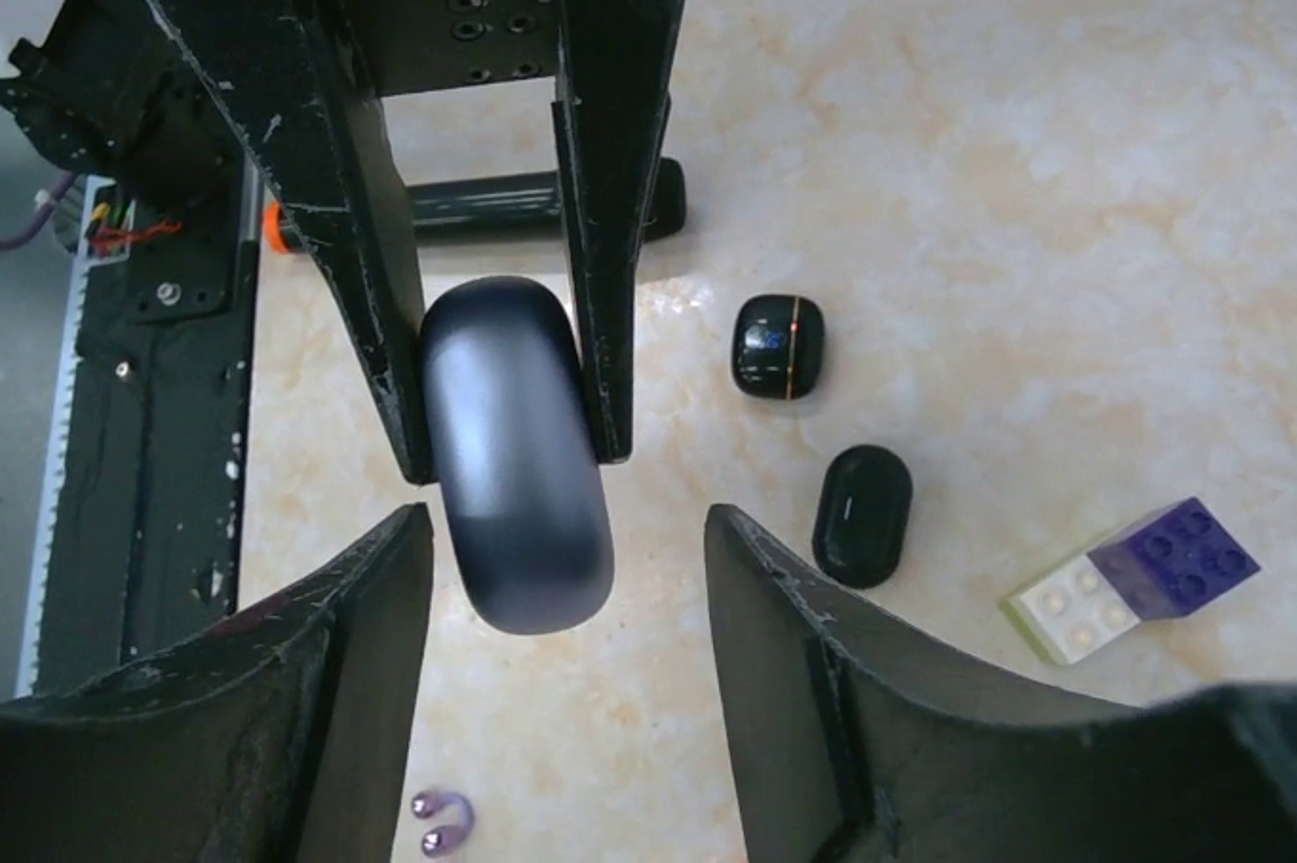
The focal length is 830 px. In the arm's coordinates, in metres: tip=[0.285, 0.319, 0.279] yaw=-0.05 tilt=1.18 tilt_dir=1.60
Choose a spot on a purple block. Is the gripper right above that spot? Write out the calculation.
Purple block: pixel (1176, 559)
Where the gripper would land: (570, 525)
Error right in the image ≈ 0.188 m
Error up in the image ≈ 0.013 m (as if seen from straight overhead; perspective puts the point's pixel below the landing spot)
Image right, in the arm's axes = (cos(yaw), sin(yaw)) = (cos(-0.05), sin(-0.05)) = (0.999, -0.050)
Image up, in the arm's axes = (-sin(yaw), cos(yaw)) = (0.050, 0.999)
Move = error right × image right + error up × image up = 0.188 × (0.999, -0.050) + 0.013 × (0.050, 0.999) = (0.188, 0.004) m
Goal = tip + move = (0.285, 0.319) + (0.188, 0.004) = (0.473, 0.323) m
Distance to move = √(0.188² + 0.004²) = 0.188 m
Lined up (within 0.02 m)? 0.188 ≥ 0.02, so no
